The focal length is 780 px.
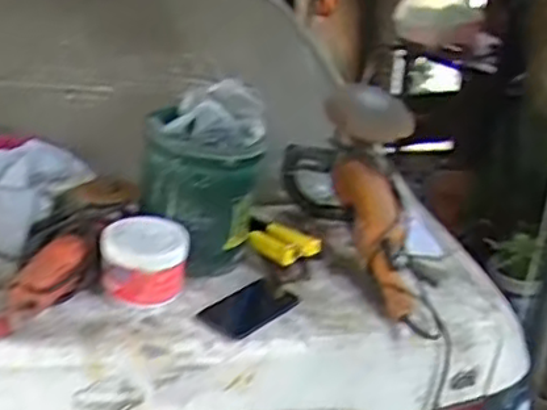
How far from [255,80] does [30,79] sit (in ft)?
2.459

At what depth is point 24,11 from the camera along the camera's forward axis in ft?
5.306

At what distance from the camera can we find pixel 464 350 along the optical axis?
112.8 centimetres

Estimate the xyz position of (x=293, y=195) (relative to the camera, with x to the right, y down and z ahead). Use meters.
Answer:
(0.036, -0.017, 1.373)

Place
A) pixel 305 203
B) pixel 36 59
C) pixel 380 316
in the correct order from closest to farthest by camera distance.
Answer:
pixel 380 316 < pixel 305 203 < pixel 36 59

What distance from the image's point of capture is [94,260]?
0.997 meters

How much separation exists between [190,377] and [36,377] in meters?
0.188

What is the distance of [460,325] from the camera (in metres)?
1.127

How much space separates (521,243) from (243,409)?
1.653m

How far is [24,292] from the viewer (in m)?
0.937

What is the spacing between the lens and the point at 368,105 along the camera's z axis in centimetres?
123.9

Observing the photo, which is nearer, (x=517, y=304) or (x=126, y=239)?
(x=126, y=239)

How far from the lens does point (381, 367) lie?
3.526ft

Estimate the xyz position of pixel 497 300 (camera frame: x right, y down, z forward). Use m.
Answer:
(0.357, 0.152, 1.251)

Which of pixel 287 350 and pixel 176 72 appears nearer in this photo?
pixel 287 350

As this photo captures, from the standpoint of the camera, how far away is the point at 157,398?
0.973 m

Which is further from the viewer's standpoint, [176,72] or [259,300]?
[176,72]

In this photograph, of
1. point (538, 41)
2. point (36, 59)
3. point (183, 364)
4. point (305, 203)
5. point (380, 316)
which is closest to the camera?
point (183, 364)

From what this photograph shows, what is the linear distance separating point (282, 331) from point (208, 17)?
1.008 m

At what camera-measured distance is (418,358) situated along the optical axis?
1.087m

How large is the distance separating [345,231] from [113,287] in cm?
42.5

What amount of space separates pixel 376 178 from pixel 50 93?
62.9 centimetres

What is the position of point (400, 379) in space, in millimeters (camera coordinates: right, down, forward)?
(177, 243, 1090)
